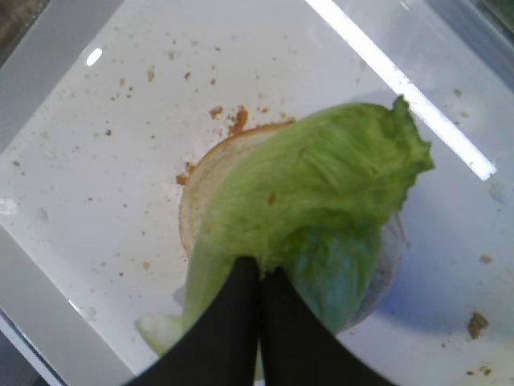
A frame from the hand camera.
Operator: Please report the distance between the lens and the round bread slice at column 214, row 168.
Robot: ~15.8 cm
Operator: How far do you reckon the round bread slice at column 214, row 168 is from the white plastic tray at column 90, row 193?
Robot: ~7.1 cm
